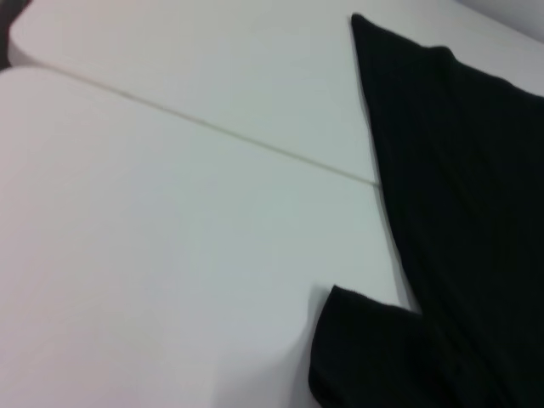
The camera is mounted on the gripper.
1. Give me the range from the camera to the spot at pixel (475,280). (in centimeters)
Approx. 35.7 cm
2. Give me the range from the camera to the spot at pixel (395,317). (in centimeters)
Approx. 30.4 cm
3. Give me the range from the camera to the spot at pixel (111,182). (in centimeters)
Approx. 29.6 cm
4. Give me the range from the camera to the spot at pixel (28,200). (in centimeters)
Approx. 26.7 cm
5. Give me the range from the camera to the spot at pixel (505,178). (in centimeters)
Approx. 47.4 cm
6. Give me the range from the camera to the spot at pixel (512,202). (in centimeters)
Approx. 45.1 cm
